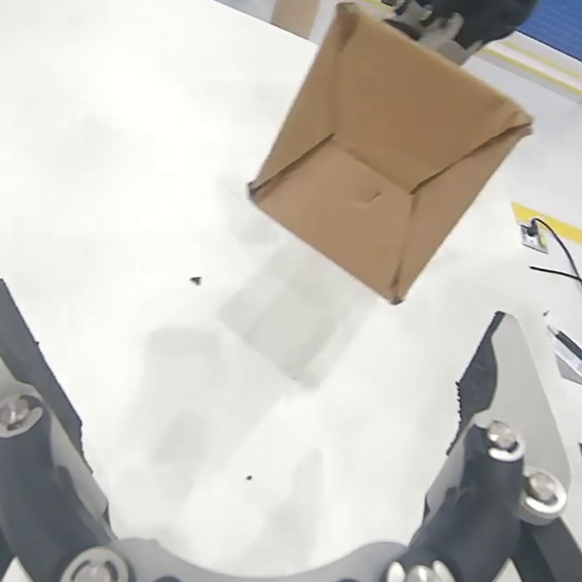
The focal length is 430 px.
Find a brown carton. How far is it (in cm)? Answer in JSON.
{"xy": [388, 143], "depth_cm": 16.3}
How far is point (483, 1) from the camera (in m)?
0.19
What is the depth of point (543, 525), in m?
0.08
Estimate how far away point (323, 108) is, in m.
0.17
